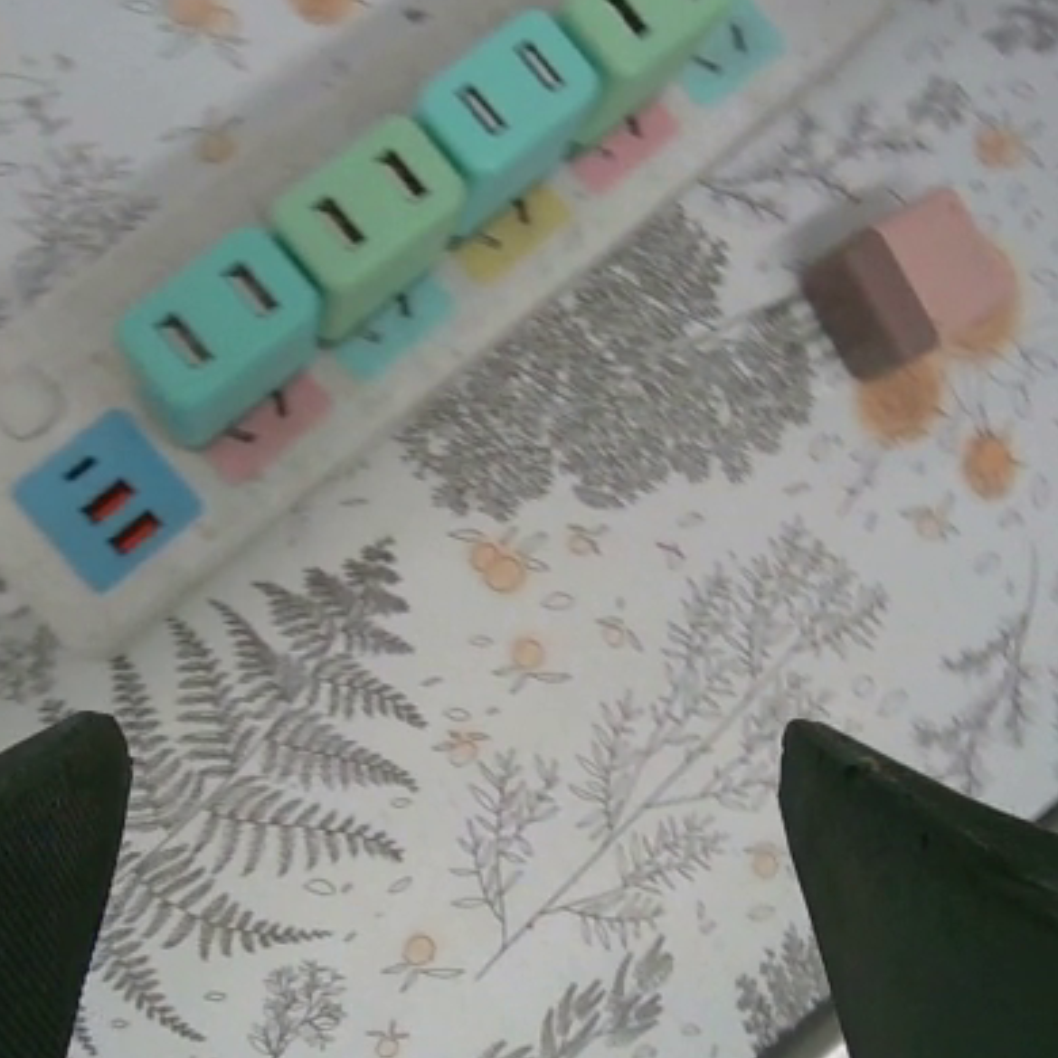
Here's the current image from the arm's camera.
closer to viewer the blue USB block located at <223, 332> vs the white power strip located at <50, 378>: blue USB block
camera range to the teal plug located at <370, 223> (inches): 9.0
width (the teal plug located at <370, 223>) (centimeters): 4.0
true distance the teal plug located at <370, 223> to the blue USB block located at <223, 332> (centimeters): 4.0
